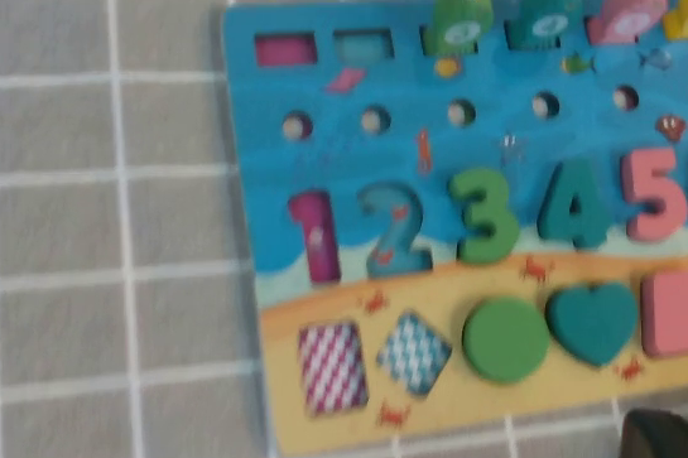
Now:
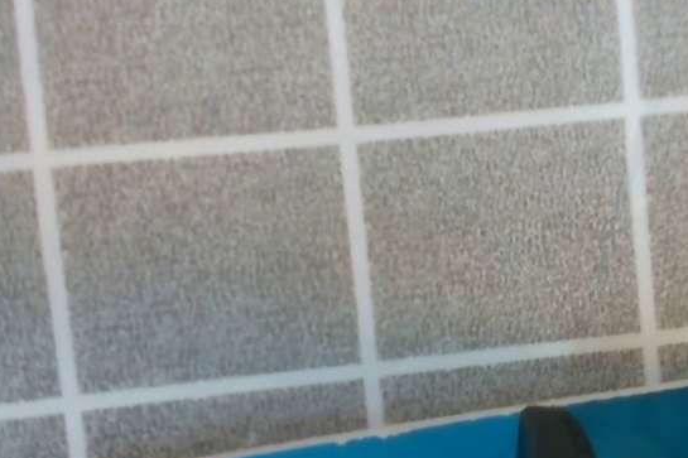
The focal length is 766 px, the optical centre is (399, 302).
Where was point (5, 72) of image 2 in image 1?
out of view
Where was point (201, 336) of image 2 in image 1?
out of view
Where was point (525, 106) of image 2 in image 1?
out of view
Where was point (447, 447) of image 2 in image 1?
[374, 6]
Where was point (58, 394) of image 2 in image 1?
out of view
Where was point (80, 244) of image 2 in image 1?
out of view
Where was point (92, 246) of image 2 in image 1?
out of view
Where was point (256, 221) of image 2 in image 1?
out of view
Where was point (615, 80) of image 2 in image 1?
out of view
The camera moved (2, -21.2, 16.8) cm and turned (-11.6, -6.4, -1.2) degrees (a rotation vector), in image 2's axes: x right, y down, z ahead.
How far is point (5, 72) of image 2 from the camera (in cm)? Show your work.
In image 1: out of view, so can't triangulate
Estimated depth ≈ 12.6 cm
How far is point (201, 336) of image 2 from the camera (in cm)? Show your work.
In image 1: out of view, so can't triangulate
Estimated depth ≈ 12.7 cm
